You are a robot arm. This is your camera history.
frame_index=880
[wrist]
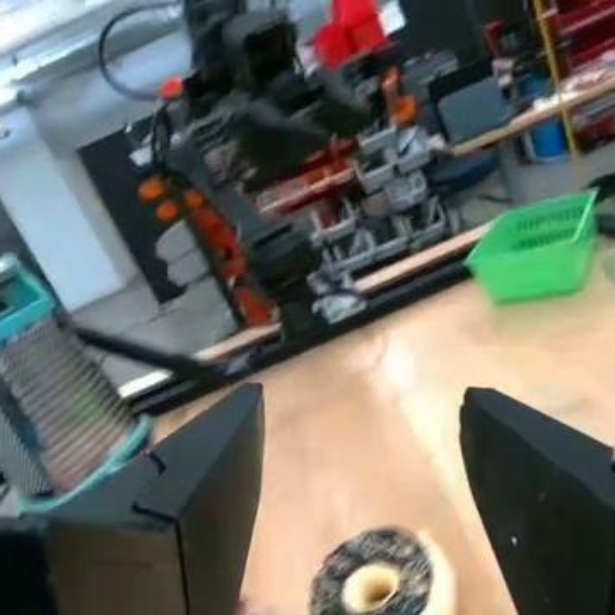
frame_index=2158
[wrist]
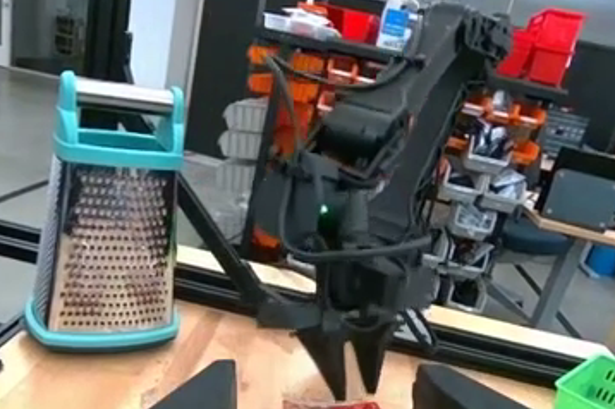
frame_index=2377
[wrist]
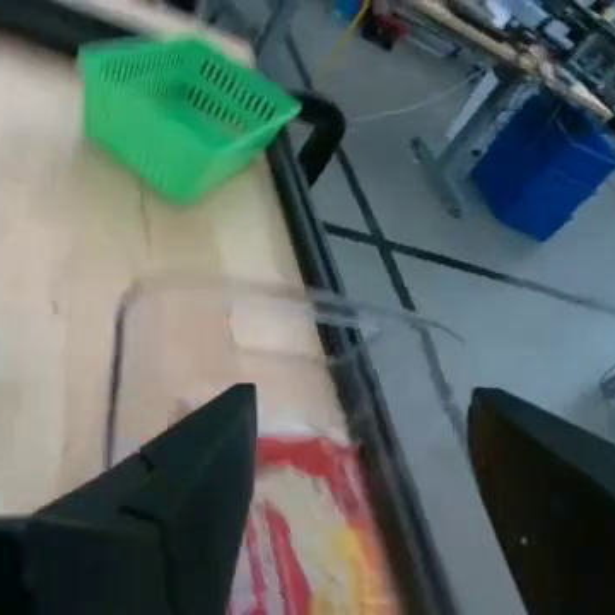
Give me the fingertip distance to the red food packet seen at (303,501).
Something like 17.3 centimeters.
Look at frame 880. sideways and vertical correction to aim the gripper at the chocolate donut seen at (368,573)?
Shift 2.3 centimeters to the right and 18.8 centimeters down.
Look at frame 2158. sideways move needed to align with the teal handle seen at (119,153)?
That's 14.6 centimeters to the left.
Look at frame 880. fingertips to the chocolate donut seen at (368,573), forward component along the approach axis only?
13.8 centimeters ahead.
